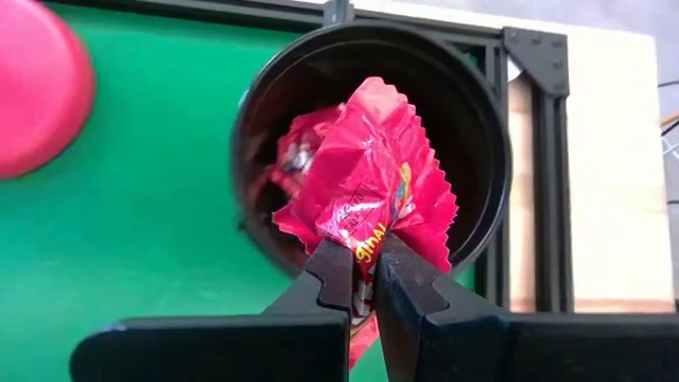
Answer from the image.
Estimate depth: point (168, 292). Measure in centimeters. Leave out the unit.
26.3

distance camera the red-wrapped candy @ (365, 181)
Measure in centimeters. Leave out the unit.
9.5

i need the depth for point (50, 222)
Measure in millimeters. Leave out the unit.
264

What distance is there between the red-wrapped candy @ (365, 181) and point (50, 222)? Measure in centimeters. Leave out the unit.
28.7

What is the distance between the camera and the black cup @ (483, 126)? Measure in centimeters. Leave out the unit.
19.3

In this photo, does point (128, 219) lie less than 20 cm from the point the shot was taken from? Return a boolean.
False

